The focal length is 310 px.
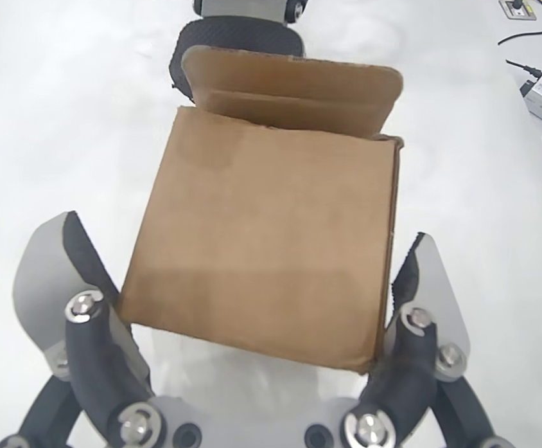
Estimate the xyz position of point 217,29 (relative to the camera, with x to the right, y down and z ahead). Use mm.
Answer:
(-24, -86, 132)

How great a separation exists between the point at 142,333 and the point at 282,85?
14.4 cm

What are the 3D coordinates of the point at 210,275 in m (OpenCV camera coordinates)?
(-0.019, 0.016, 0.097)

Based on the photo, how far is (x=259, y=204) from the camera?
10.8cm

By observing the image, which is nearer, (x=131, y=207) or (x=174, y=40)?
(x=131, y=207)

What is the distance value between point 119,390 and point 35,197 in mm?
192

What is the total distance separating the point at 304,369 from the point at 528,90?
1219mm

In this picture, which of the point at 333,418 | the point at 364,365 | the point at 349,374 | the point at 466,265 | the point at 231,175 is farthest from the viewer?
the point at 466,265

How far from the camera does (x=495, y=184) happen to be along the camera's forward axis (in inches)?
8.14

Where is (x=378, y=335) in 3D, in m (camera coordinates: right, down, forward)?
(0.031, 0.033, 0.090)

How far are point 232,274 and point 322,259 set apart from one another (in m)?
0.029

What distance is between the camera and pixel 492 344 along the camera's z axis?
0.166 m

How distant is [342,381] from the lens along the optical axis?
0.514 ft

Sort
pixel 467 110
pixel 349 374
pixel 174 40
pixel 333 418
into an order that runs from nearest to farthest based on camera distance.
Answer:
pixel 333 418, pixel 349 374, pixel 467 110, pixel 174 40

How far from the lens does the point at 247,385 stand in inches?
6.12

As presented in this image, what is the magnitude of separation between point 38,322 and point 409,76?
0.920 feet

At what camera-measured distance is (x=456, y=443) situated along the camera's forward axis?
7.1cm

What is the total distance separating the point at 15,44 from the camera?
10.27 inches

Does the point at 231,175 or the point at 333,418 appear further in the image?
the point at 231,175

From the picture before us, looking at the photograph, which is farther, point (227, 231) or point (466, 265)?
point (466, 265)

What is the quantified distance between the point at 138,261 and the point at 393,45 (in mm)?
273

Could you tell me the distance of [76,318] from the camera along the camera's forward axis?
7.3 centimetres

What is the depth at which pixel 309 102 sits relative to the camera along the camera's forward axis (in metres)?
0.107
